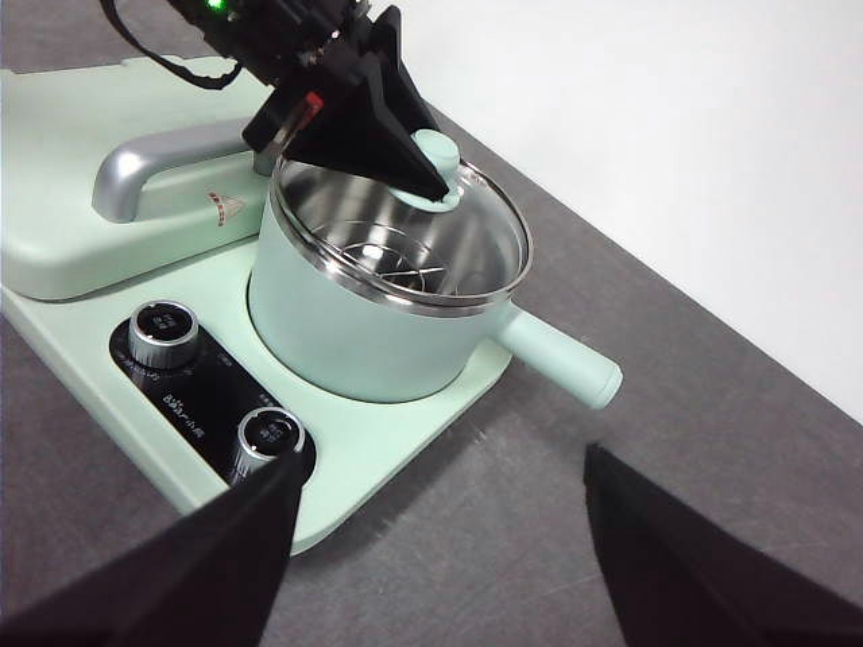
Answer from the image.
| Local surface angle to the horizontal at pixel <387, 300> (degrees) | 81° |
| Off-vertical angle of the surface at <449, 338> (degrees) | 2° |
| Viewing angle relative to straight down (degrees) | 49° |
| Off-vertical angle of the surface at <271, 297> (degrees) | 0° |
